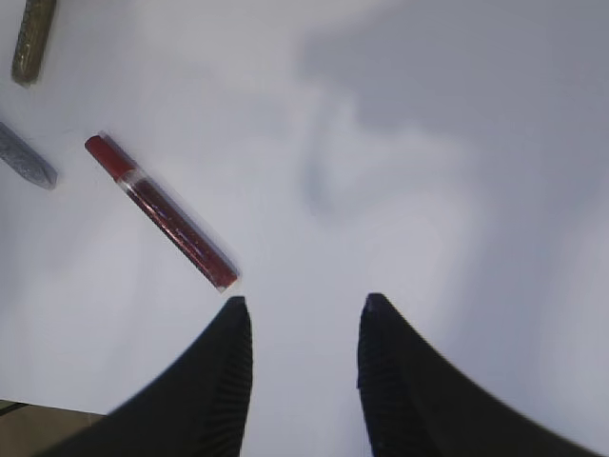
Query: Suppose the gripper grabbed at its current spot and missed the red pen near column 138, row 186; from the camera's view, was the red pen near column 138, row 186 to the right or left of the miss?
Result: Left.
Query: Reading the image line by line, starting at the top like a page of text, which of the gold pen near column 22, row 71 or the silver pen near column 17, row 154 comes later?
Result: The silver pen.
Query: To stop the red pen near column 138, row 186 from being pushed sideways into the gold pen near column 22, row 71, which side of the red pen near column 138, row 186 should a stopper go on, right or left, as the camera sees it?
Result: Left.
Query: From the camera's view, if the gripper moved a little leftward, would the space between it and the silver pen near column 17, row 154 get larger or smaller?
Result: Smaller.
